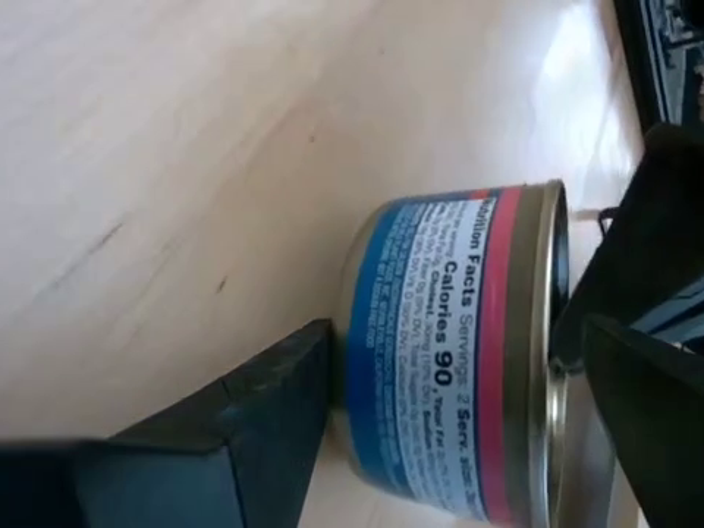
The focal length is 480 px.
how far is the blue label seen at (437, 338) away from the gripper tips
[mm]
11
